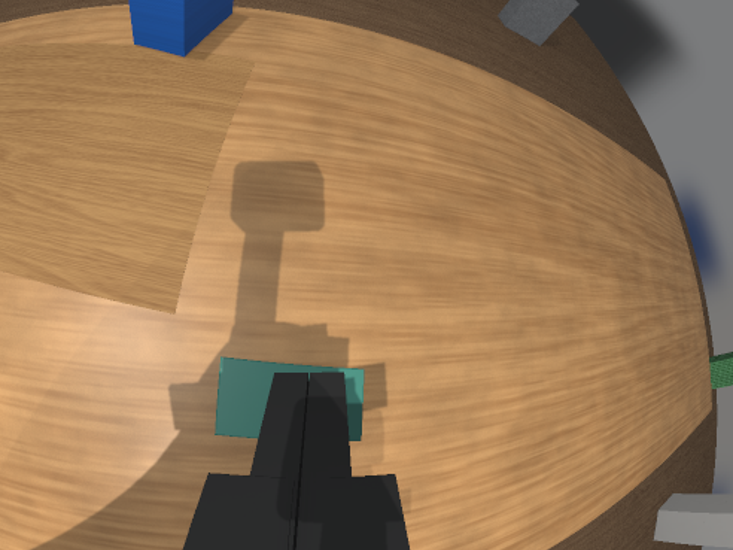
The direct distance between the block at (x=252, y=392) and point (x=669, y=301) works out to 0.618 m.
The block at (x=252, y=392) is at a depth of 0.132 m.
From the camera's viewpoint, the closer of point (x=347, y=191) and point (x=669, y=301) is point (x=347, y=191).
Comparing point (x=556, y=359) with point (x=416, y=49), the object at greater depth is point (x=416, y=49).
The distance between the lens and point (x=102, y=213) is 0.171 m.
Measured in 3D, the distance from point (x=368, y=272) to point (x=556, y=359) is 0.190 m.
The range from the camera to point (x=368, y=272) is 0.228 m.
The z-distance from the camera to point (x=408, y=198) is 0.260 m.
